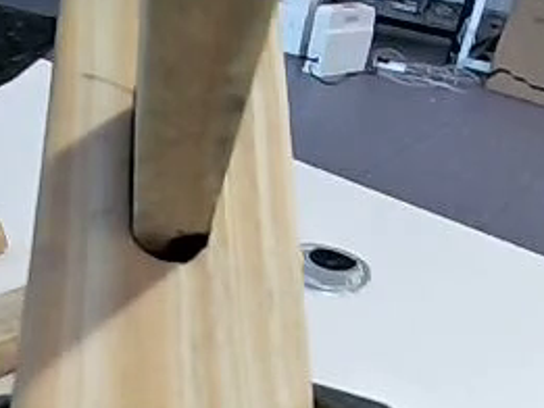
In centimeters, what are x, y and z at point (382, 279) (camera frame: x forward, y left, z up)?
(38.5, -6.5, -4.6)

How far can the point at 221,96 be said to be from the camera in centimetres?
6.6

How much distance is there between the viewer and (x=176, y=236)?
3.45 inches

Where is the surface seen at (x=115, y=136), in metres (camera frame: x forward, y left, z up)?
(0.100, 0.024, 0.010)

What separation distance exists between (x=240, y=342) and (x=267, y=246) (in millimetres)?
17

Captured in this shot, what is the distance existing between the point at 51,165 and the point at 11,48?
0.077 m

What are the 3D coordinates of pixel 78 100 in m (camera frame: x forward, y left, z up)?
(0.103, 0.031, 0.016)

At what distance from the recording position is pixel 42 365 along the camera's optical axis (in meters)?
0.079

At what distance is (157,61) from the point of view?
0.208 feet

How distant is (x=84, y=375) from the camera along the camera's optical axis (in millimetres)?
78

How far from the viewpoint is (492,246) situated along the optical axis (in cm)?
44.4

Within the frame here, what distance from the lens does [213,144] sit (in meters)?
0.072

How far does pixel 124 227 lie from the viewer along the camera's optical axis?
91mm

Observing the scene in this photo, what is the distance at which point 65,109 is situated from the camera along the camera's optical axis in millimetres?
103

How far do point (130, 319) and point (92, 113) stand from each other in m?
0.036
